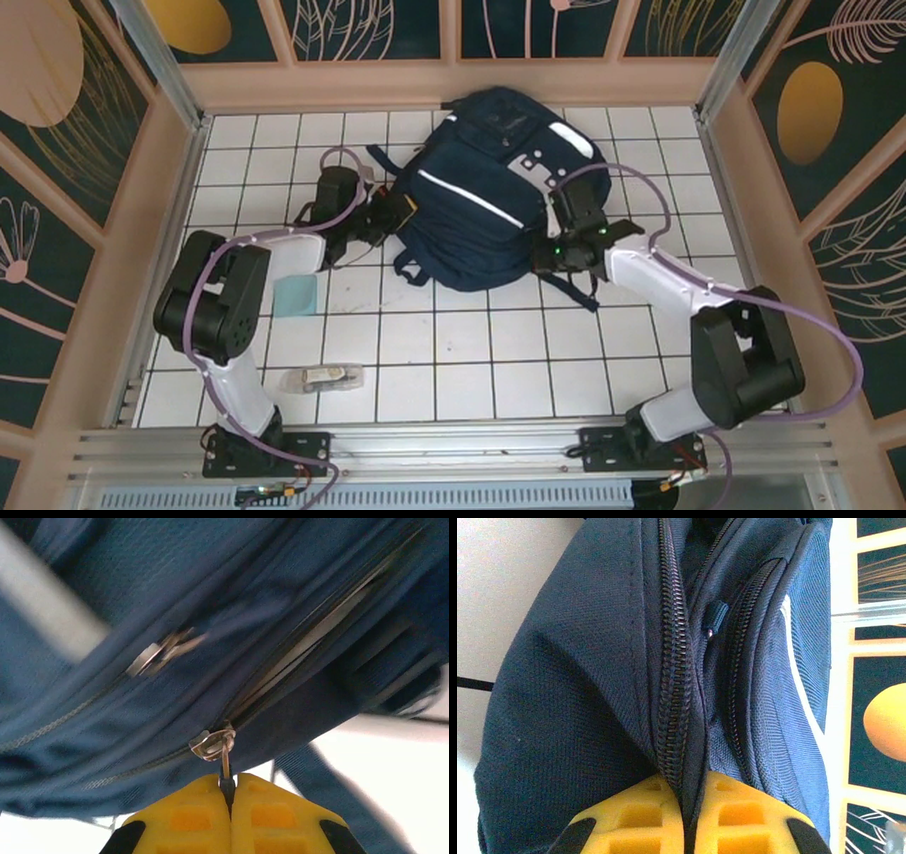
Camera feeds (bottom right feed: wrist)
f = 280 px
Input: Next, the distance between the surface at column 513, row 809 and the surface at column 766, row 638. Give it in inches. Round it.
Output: Around 4 inches
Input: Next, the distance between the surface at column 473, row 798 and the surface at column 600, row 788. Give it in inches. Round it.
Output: Around 3 inches
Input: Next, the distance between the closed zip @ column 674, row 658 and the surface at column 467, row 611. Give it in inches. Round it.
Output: Around 4 inches
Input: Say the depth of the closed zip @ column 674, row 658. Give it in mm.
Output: Around 73 millimeters
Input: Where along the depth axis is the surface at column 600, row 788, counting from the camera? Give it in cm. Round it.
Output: Around 8 centimeters
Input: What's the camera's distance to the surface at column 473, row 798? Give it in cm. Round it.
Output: Around 11 centimeters
